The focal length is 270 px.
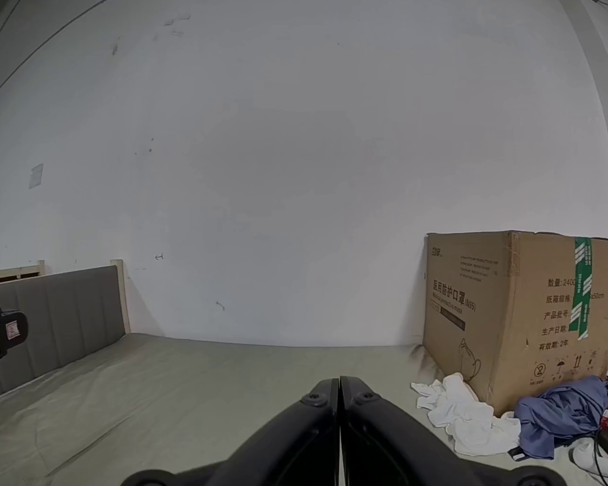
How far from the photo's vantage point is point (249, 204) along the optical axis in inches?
46.27

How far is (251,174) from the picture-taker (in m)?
1.17

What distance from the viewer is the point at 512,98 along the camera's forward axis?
0.99 meters

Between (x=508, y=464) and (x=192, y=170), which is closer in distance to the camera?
(x=508, y=464)

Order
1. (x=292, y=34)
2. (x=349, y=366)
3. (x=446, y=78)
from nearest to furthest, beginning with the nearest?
1. (x=349, y=366)
2. (x=446, y=78)
3. (x=292, y=34)

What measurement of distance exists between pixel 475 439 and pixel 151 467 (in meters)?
0.70

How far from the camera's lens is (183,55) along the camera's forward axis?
4.011 feet

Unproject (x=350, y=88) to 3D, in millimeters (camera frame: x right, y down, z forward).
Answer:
(192, -716, 1113)

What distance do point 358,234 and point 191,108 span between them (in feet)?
3.42

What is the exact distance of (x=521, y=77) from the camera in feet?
3.19

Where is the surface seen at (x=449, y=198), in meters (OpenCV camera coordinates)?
(0.630, -0.208, 1.062)

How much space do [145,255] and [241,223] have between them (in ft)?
1.83

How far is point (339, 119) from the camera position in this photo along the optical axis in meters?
1.12

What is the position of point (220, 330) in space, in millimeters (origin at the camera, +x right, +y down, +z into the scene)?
(-404, 402, 1199)

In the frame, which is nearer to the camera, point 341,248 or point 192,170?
point 341,248

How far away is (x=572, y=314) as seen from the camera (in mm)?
434

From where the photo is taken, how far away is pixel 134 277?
1.26 meters

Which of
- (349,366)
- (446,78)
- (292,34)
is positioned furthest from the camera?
(292,34)

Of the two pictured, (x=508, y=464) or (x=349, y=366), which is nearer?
(x=508, y=464)

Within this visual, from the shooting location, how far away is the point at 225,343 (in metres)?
1.16

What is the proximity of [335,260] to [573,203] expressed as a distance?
1351 millimetres

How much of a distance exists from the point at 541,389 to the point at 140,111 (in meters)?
2.08

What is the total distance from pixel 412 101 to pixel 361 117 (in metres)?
0.26
